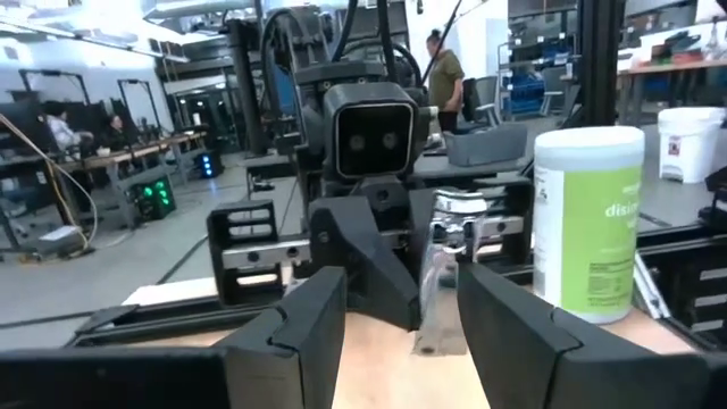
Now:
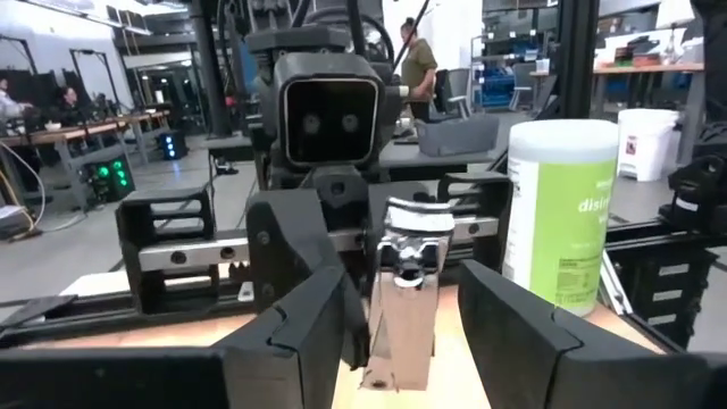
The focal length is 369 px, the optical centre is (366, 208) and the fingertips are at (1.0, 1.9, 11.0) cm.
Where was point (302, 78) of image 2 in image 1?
[350, 105]
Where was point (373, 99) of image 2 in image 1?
[408, 119]
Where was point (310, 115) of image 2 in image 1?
[355, 135]
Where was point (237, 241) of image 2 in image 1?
[299, 242]
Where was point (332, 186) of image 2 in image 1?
[377, 194]
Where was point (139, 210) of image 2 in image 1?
[221, 218]
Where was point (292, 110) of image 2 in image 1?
[342, 133]
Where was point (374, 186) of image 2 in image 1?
[413, 192]
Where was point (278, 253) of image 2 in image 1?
[334, 251]
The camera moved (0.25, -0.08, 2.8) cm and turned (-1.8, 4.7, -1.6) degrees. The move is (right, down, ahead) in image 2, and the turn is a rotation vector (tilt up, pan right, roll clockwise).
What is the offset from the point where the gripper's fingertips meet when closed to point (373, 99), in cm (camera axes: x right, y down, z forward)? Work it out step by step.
Same point in image 1: (408, 119)
Lens distortion: small
Corrected for the turn = (408, 119) rotated by (1.8, -4.7, 1.6) degrees = (380, 108)
Parallax in y = 108 - 99 = 9 px, too small to triangulate
Depth: about 17.7 cm
Right of the camera = (x - centre x) * depth / focal length = (373 - 366) * 17.7 / 369 = 0.3 cm
Down from the camera = (y - centre y) * depth / focal length = (99 - 208) * 17.7 / 369 = -5.2 cm
From the fingertips = (right, down, depth) - fingertips = (0.3, -5.2, 17.7) - (1.0, 1.9, 11.0) = (-0.7, -7.1, 6.7) cm
Between the fingers? no
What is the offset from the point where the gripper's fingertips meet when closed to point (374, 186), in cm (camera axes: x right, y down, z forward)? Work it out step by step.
Same point in image 1: (413, 192)
Lens distortion: small
Corrected for the turn = (413, 192) rotated by (1.8, -4.7, 1.6) degrees = (383, 181)
Parallax in x = 383 - 374 = 9 px, too small to triangulate
Depth: about 16.6 cm
Right of the camera = (x - centre x) * depth / focal length = (374 - 366) * 16.6 / 369 = 0.4 cm
Down from the camera = (y - centre y) * depth / focal length = (186 - 208) * 16.6 / 369 = -1.0 cm
From the fingertips = (right, down, depth) - fingertips = (0.4, -1.0, 16.6) - (1.0, 1.9, 11.0) = (-0.6, -2.9, 5.6) cm
Between the fingers? no
